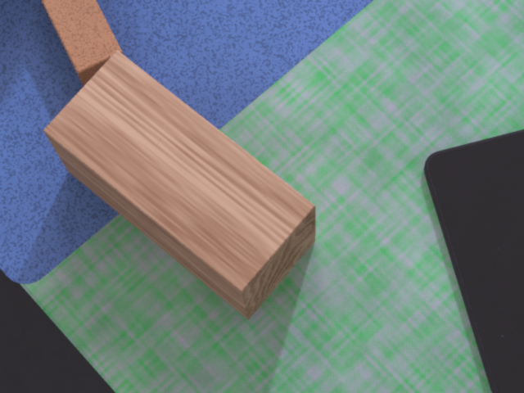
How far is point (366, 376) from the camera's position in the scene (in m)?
0.718

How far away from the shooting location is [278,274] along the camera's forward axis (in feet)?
2.345

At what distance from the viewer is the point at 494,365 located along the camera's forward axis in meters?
0.709

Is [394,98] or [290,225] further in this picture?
[394,98]

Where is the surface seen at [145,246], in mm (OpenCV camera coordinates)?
(-68, 29, 745)

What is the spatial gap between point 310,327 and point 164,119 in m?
0.146

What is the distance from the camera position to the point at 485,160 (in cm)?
74.3

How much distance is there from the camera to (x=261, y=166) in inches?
26.71

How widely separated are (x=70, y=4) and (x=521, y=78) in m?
0.272

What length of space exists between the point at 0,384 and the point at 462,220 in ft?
2.791

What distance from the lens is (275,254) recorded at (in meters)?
0.668

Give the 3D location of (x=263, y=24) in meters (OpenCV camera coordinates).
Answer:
(0.001, -0.105, 0.782)

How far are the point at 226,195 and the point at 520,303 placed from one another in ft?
0.589

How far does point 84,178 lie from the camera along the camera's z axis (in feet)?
2.393

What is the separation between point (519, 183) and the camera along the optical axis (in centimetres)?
73.8

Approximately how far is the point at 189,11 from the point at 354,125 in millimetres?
125

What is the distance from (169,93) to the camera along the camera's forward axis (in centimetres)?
69.2

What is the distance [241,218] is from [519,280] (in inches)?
6.61

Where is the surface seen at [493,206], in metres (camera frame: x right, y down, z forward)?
(0.132, 0.006, 0.735)
